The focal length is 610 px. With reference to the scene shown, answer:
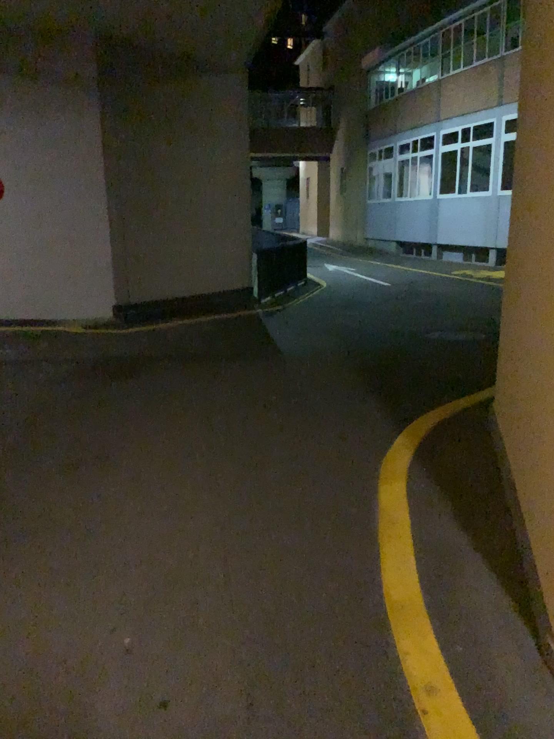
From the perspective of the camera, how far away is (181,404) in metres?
4.87

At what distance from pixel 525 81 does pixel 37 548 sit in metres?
3.33

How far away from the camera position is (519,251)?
3475 mm

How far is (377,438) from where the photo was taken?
4113 mm

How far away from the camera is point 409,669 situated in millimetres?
2041

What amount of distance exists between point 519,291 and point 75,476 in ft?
9.05

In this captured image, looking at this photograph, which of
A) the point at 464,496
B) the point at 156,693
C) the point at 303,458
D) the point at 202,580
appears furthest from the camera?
the point at 303,458

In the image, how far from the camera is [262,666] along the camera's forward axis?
2.07 meters

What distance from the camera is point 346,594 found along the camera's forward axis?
8.02ft

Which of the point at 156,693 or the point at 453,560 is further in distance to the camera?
the point at 453,560

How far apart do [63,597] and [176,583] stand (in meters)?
0.44

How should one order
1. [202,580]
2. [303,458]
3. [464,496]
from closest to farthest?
[202,580], [464,496], [303,458]

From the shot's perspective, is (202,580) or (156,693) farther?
(202,580)

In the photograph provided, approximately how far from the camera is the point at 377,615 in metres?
2.32

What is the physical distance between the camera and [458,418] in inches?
177

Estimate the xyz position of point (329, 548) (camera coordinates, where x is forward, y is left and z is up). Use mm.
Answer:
(2787, -242, -852)

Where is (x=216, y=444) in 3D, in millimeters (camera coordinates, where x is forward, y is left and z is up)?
(4047, 393, -550)

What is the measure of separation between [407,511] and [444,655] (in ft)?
3.39

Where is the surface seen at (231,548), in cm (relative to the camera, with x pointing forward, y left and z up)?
(279, 21, -85)

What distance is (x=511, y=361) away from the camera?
11.7 ft

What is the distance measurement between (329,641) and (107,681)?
2.52ft

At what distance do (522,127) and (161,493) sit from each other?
2761 mm

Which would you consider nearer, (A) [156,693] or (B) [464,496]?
(A) [156,693]
